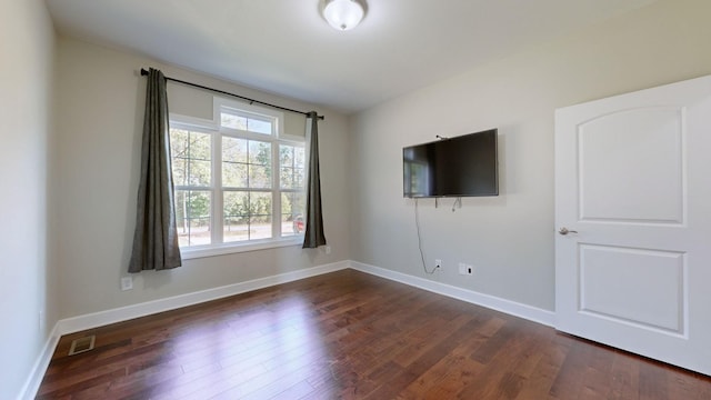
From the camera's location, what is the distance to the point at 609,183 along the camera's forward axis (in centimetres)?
219

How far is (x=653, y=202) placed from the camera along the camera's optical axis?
202 cm

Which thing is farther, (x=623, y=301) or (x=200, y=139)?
(x=200, y=139)

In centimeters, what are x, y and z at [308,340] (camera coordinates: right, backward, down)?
(-39, -232, 116)

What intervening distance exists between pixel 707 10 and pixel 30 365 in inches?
195

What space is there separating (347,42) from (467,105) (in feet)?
4.94

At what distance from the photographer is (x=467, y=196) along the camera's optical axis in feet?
10.0

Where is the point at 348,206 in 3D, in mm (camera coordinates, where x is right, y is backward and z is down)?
(-122, -4746, 103)

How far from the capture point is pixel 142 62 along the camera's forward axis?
2.85 meters

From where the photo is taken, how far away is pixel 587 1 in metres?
2.07

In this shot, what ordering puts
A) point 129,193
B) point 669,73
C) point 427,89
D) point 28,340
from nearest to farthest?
point 28,340 → point 669,73 → point 129,193 → point 427,89

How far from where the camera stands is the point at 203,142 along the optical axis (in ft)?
10.7

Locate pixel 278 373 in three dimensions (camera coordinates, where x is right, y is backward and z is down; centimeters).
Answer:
(-52, -188, 116)

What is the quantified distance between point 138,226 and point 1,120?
1.60 metres

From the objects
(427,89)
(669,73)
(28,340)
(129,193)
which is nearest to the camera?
(28,340)

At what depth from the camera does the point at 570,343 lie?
2248 mm

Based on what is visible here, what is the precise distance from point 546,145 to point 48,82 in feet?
13.7

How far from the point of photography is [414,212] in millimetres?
3771

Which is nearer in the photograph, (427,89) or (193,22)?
(193,22)

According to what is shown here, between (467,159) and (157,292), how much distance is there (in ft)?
11.7

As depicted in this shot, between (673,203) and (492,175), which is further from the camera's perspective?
(492,175)

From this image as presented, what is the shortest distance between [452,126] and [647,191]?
1792mm

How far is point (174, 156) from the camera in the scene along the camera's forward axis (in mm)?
3076
